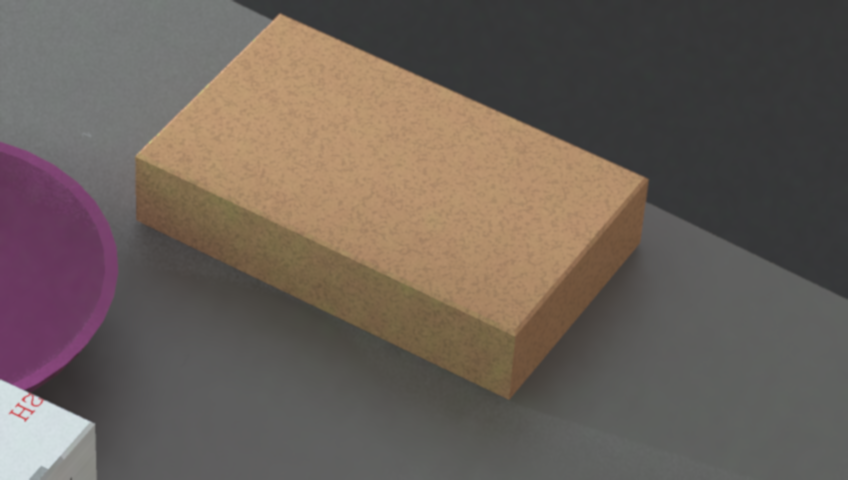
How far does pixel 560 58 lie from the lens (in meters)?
2.304

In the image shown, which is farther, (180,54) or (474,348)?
(180,54)

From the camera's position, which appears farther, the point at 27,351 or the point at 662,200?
the point at 662,200

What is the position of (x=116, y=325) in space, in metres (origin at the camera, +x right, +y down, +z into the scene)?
(-0.072, 0.020, 0.814)

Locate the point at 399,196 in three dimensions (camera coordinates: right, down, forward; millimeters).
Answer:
(-6, -10, 817)

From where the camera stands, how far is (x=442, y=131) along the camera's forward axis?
833 mm

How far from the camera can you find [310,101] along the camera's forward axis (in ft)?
2.752

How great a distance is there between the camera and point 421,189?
819 millimetres

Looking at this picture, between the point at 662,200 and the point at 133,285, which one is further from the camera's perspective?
the point at 662,200

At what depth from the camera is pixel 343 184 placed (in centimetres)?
81.9

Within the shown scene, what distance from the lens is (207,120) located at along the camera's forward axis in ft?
2.731

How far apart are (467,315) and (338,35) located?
1.528 metres

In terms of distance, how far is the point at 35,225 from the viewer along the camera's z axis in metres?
0.819

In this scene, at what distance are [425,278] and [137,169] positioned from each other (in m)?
0.079

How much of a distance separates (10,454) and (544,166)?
0.585 feet

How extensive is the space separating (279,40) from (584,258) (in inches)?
4.00

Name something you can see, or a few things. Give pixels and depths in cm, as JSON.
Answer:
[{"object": "box", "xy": [392, 203], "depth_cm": 81.5}]

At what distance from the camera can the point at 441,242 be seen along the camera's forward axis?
0.806m
